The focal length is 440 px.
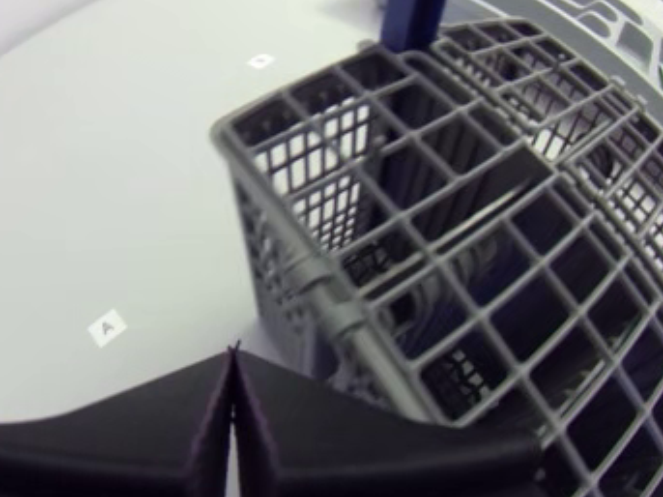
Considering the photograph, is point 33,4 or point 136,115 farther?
point 33,4

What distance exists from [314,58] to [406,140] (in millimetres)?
250

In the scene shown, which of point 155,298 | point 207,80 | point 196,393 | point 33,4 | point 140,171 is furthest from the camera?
point 33,4

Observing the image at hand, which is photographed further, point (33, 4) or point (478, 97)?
point (33, 4)

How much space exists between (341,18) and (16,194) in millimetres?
315

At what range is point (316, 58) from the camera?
0.327 metres

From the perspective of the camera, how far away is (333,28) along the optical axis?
0.356 metres

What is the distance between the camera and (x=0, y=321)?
0.192 m

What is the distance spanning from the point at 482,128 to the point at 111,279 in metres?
0.195

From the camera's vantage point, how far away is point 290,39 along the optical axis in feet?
1.123

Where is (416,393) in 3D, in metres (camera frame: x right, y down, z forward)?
(0.016, 0.026, 0.076)

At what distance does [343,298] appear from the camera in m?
0.085

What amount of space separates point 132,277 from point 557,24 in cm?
40.5

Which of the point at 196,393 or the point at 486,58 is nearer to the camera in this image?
the point at 196,393

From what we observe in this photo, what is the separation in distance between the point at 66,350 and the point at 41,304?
0.035 metres

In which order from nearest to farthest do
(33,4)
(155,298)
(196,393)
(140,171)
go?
1. (196,393)
2. (155,298)
3. (140,171)
4. (33,4)

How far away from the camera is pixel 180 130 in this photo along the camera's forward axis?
27.6cm

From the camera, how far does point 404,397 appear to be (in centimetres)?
7.6

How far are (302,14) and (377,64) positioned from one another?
291 millimetres

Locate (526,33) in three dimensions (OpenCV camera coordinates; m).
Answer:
(0.082, -0.083, 0.148)

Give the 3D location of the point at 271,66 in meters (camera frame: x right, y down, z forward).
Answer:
(-0.042, -0.142, 0.319)

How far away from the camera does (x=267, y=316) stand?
191mm

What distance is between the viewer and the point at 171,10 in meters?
0.375
